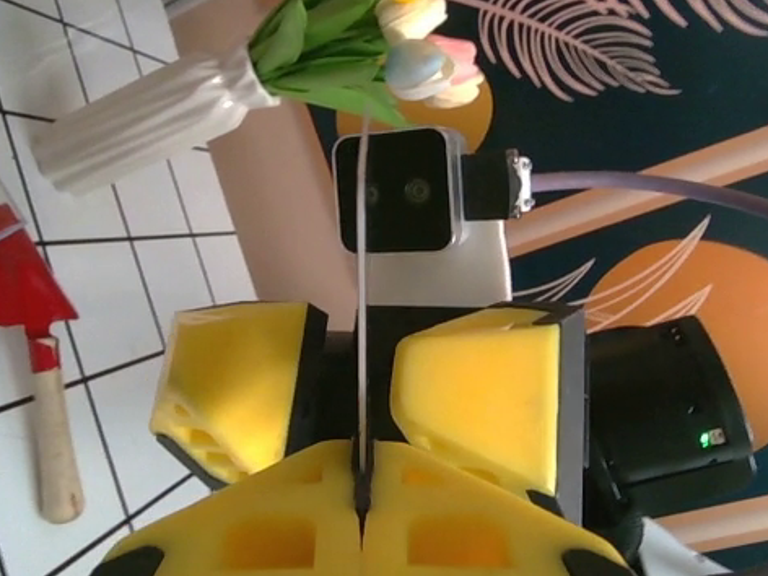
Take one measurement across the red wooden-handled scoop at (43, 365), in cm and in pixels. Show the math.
Real size ≈ 15.3 cm
Edges: (2, 239), (81, 480)
Size in pixels = √((81 − 2)² + (480 − 239)²) = 254 px
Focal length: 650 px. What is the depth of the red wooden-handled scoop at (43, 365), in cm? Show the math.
Depth = focal length × real size / size in pixels = 650 × 15.3 / 254 = 39.2 cm
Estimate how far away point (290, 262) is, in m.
0.773
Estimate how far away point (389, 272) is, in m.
0.218
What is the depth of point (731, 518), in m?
0.648
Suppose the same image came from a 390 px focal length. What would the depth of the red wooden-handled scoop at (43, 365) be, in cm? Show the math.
Depth = focal length × real size / size in pixels = 390 × 15.3 / 254 = 23.5 cm
